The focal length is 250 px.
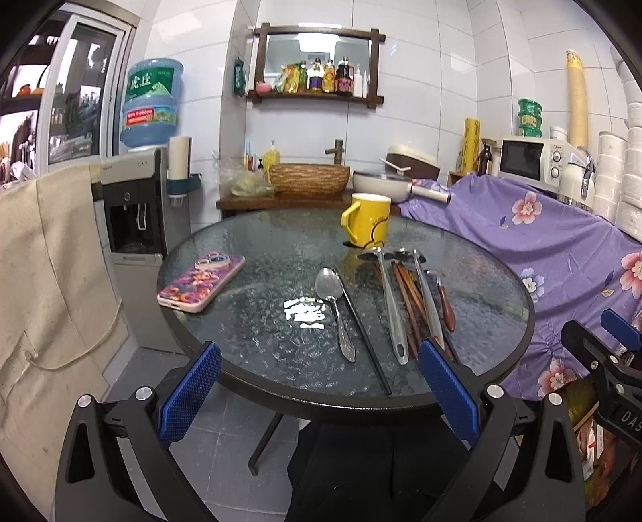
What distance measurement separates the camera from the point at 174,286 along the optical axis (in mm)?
303

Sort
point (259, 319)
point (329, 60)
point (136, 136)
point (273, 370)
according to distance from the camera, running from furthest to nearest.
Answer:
point (329, 60)
point (136, 136)
point (259, 319)
point (273, 370)

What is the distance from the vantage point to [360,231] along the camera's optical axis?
506 mm

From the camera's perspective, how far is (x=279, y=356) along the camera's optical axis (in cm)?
22.9

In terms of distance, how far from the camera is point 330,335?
26.3 cm

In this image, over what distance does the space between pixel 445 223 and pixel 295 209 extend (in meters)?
0.621

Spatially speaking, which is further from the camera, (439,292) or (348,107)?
(348,107)

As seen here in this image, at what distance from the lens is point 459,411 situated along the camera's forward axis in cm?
6.6

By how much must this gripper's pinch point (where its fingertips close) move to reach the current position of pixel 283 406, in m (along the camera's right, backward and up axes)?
(-0.032, -0.055, -0.082)

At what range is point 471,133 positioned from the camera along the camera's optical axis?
108.2cm

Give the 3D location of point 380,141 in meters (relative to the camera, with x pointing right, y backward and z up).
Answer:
(0.354, -1.292, 0.768)

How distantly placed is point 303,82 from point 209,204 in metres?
0.843

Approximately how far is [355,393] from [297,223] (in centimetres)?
53.8

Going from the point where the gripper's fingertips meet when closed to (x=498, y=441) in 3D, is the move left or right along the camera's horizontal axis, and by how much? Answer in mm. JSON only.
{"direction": "right", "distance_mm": 49}

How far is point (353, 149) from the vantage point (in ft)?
4.318

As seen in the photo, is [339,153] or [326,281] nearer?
[326,281]

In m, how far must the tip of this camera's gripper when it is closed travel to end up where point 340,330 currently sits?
0.141

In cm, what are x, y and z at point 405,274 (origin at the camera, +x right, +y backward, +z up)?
(14.2, -39.7, -0.6)

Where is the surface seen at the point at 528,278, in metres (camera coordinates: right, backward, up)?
(0.705, -0.615, -0.026)

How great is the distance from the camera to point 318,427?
0.353m

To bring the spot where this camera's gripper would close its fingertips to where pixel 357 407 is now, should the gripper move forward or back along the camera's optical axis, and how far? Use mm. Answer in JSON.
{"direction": "forward", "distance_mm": 43}

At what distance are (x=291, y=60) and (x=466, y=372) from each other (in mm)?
1617

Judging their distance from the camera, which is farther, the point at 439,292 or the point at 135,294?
the point at 135,294

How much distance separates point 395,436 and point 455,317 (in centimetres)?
21.1

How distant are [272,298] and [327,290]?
0.074 m

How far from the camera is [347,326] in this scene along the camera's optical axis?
0.277 m

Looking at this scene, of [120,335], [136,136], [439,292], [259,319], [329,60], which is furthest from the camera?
[329,60]
